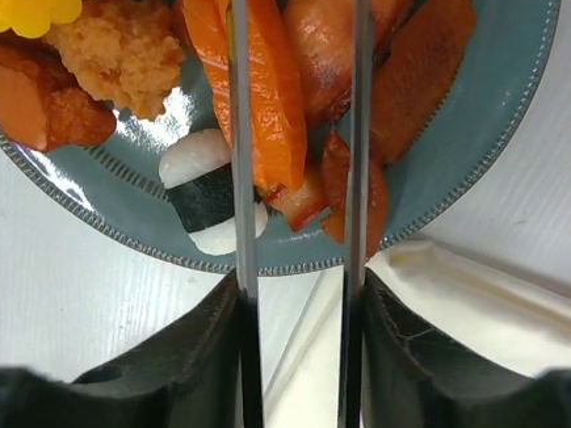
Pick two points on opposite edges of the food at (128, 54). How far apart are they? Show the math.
Physical size ≈ 3.6 cm
Edges: (83, 89), (169, 23)
Size in pixels = √((169 - 83)² + (89 - 23)²) = 108 px
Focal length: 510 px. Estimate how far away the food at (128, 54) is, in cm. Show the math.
Distance from the camera = focal length × physical size / size in pixels = 510 × 3.6 / 108 = 17.0 cm
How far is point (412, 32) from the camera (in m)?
0.16
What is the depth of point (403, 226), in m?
0.21
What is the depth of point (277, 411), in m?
0.28
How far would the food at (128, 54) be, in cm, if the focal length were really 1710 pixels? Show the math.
Distance from the camera = focal length × physical size / size in pixels = 1710 × 3.6 / 108 = 57.0 cm
